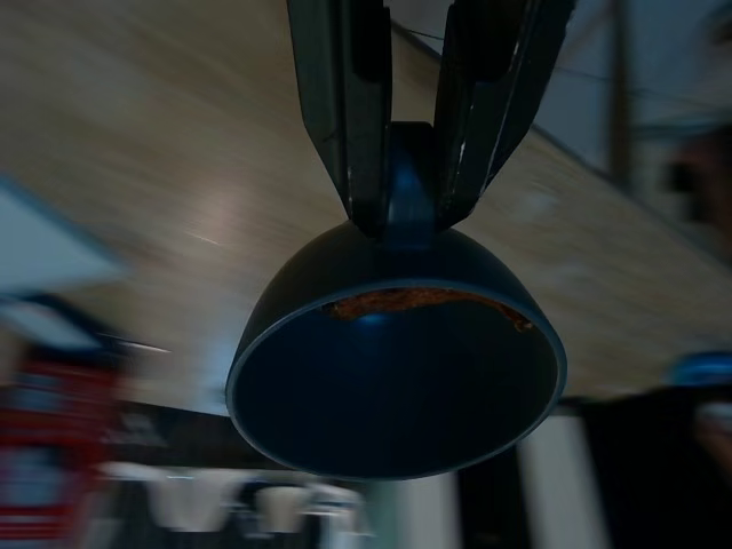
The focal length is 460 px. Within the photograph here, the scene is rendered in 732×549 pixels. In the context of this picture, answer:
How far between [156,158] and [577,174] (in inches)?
10.62

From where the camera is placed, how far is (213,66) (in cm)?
22.6

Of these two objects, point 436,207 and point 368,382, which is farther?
point 368,382

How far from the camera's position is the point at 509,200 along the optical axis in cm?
31.7

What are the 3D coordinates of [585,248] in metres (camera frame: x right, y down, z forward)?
(0.179, -0.029, 0.373)

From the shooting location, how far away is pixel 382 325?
181 mm

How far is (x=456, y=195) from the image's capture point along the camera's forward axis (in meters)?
0.083

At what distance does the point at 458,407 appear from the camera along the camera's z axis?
16.2cm

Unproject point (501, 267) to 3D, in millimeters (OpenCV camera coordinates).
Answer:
(33, -4, 111)

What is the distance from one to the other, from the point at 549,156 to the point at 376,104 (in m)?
0.243

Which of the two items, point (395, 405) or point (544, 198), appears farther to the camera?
point (544, 198)

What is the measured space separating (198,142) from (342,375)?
180mm

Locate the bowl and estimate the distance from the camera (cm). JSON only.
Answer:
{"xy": [395, 365], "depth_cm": 17.9}

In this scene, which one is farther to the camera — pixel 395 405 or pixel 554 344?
pixel 395 405

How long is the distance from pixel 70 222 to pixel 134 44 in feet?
0.592

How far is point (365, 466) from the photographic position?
160 millimetres

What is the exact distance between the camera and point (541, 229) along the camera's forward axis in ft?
1.139

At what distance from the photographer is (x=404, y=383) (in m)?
0.176
